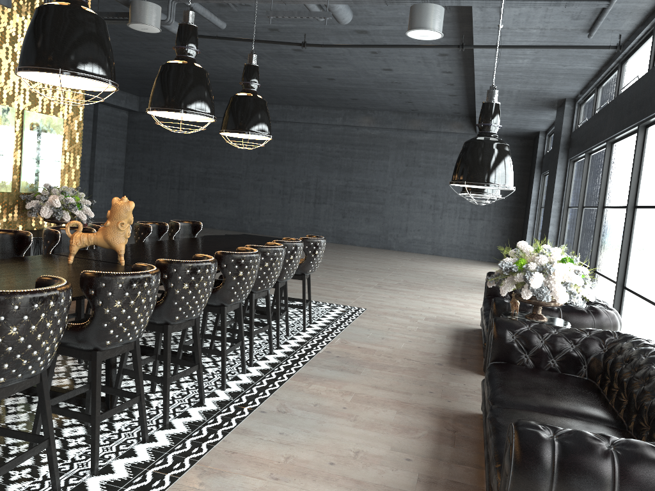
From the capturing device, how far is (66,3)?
365 centimetres

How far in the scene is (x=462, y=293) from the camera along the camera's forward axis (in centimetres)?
1063

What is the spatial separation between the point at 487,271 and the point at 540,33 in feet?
28.1

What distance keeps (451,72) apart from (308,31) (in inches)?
139

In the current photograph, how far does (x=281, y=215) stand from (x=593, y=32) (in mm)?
13370

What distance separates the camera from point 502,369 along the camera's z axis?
4058 mm

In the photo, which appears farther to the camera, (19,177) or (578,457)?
(19,177)

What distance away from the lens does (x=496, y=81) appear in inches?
387

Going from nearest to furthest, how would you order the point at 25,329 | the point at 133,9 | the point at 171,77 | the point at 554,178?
the point at 25,329, the point at 171,77, the point at 133,9, the point at 554,178

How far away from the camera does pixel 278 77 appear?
1397 cm

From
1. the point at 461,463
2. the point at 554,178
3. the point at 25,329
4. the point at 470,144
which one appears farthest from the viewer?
the point at 554,178

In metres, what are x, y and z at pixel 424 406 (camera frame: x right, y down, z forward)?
(0.77, 1.33, 4.53)

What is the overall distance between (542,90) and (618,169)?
11.9ft

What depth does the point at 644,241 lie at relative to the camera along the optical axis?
561cm

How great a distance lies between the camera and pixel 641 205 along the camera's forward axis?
5.85m

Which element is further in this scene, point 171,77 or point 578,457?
point 171,77

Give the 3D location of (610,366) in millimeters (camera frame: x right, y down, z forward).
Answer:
(1905, 855, 3818)

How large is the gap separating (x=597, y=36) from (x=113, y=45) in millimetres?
9751

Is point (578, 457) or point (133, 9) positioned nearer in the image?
point (578, 457)

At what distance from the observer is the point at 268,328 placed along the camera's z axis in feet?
17.8

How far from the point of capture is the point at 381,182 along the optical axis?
1806 cm

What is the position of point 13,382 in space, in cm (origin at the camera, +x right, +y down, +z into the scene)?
(-134, 61, 242)

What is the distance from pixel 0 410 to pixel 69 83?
224cm
